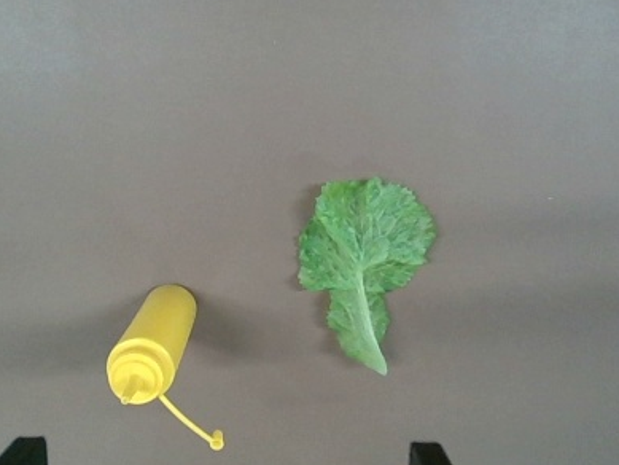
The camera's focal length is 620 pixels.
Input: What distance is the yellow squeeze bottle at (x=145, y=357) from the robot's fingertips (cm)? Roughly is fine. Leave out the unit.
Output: 27
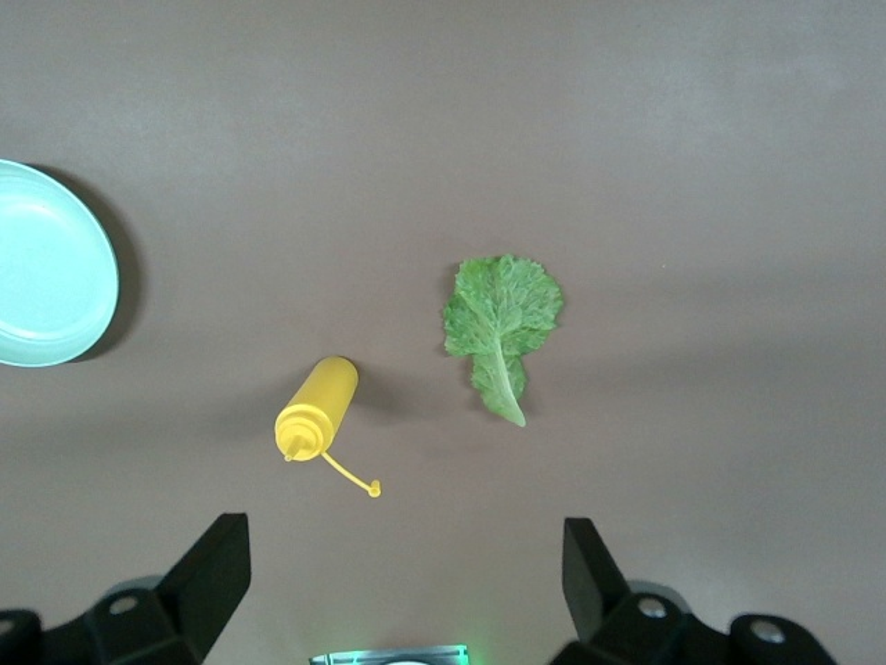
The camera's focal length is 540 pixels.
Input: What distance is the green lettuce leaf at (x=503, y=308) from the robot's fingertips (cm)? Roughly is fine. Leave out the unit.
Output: 38
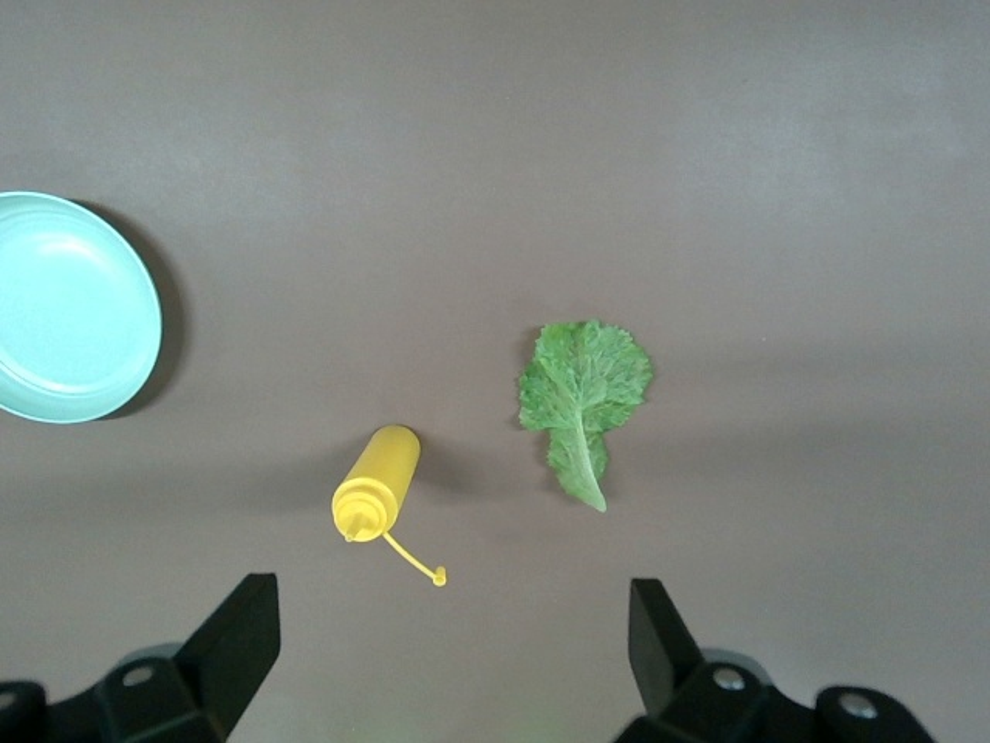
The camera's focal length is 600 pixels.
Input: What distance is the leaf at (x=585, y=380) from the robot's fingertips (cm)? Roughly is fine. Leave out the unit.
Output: 38
